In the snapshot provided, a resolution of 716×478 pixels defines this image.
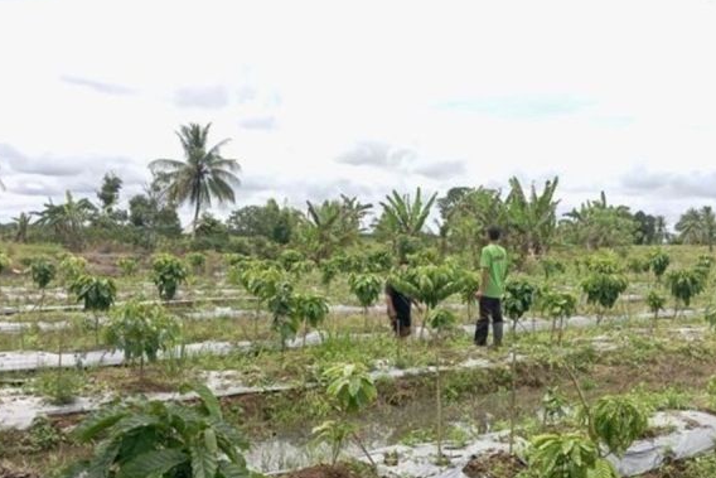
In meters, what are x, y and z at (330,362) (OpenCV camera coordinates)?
(-0.29, 1.34, 7.26)

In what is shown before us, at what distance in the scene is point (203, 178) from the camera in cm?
3114

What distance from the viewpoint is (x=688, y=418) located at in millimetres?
5483

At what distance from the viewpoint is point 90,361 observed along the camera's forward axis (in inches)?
299

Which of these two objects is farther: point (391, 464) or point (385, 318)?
point (385, 318)

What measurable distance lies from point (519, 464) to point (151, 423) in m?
3.07

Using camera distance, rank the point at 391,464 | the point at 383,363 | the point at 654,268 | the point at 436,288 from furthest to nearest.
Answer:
the point at 654,268 > the point at 383,363 > the point at 436,288 > the point at 391,464

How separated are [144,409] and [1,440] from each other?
361cm

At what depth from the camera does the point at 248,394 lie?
6355 mm

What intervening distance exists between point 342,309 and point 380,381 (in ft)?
19.7

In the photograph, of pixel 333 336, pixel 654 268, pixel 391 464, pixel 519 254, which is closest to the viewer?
pixel 391 464

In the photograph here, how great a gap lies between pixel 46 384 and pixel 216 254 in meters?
21.3

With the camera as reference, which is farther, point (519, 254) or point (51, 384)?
point (519, 254)

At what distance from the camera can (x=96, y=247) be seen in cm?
3163

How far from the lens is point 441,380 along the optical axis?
280 inches

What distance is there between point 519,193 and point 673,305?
993 cm

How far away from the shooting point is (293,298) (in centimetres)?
737

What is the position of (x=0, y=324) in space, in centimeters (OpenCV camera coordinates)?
(-513, 123, 982)

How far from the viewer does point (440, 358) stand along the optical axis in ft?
25.6

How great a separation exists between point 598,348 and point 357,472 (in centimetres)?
556

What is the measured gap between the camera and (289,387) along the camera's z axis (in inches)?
256

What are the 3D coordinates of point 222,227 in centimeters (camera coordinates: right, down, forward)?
(-663, -55, 3301)

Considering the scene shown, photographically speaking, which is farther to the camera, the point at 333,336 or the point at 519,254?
the point at 519,254
